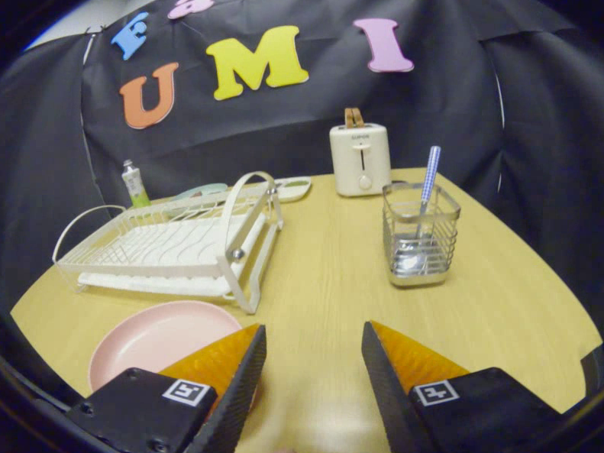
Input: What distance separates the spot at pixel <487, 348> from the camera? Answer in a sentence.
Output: It's roughly 13.9 centimetres from the lens.
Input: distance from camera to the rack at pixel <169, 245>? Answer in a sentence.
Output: It's about 40.8 centimetres away.
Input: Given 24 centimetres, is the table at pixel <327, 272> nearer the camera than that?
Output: no
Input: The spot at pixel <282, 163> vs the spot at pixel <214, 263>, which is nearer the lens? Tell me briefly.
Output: the spot at pixel <214, 263>
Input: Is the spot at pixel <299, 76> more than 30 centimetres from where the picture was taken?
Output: yes
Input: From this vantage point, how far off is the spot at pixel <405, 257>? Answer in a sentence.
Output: I'd say 23.5 centimetres.
